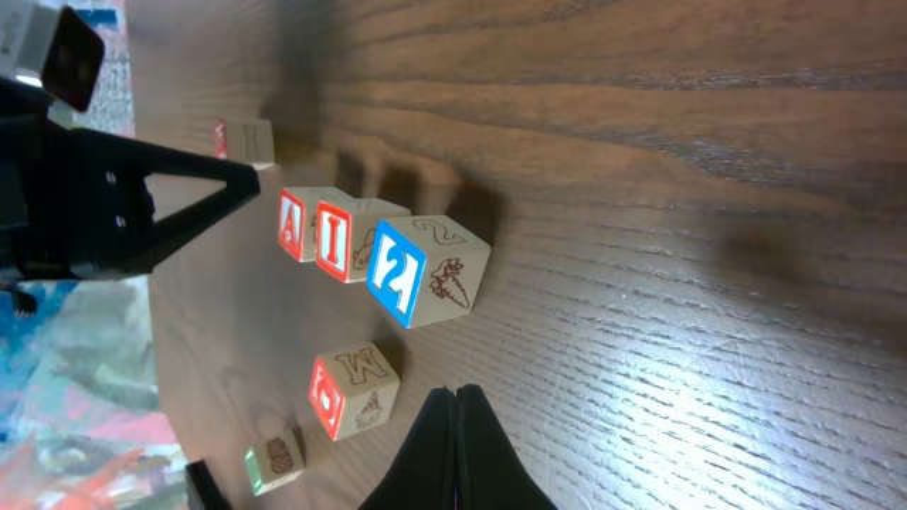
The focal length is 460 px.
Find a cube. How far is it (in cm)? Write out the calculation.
Position in the image: (355, 387)
Endpoints: (312, 403), (394, 372)
Apparent size = √((394 − 312)² + (403 − 372)²) = 88 px
Physical size ≈ 4.3 cm
Depth = focal length × physical size ÷ apparent size = 460 × 4.3 ÷ 88 = 22.5 cm
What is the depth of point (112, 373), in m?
1.036
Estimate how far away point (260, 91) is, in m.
0.322
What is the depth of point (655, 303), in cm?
12.2
